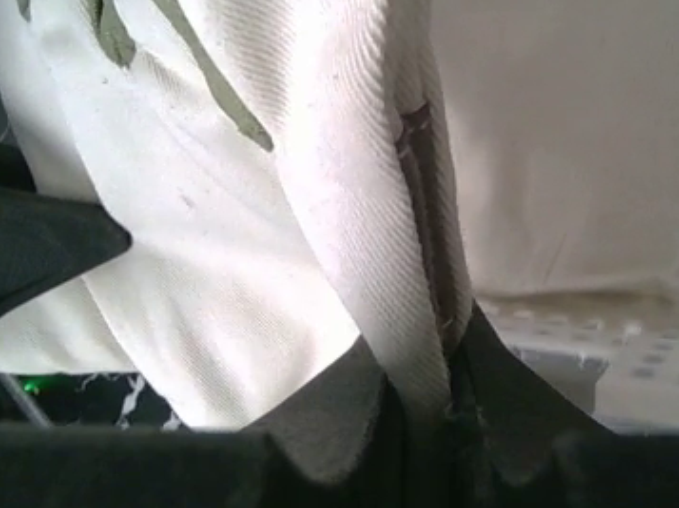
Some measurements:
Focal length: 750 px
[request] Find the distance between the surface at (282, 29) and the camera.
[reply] 9.2 cm
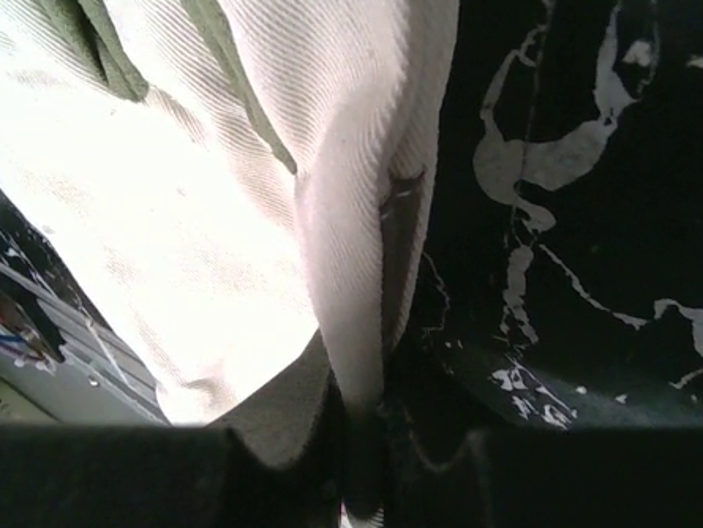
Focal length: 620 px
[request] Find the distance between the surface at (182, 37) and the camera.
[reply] 9.6 cm
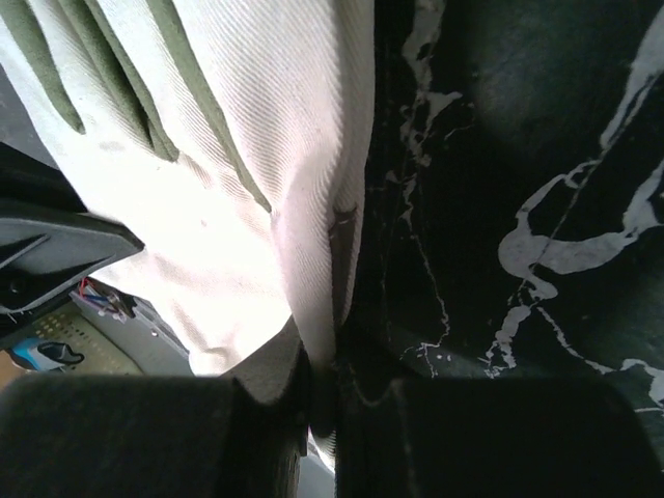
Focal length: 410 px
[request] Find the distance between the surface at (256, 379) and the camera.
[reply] 7.6 cm
